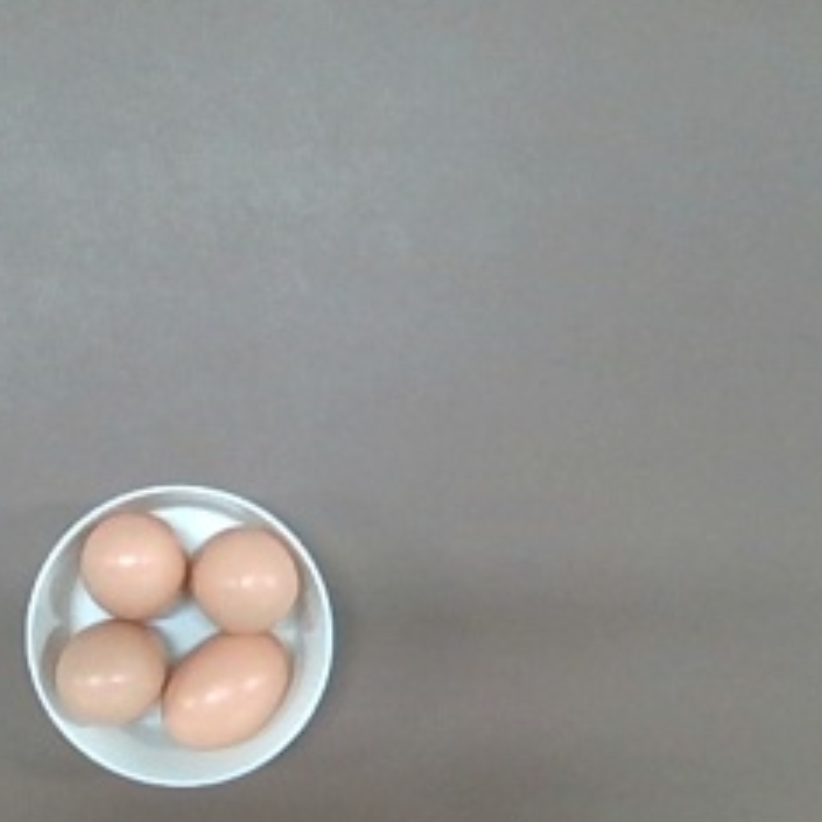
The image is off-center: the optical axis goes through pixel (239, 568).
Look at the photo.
[request] xyz of the egg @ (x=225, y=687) relative to the camera, in inches, axes x right, y down, z forward.
[reply] (-0.2, 1.8, 20.7)
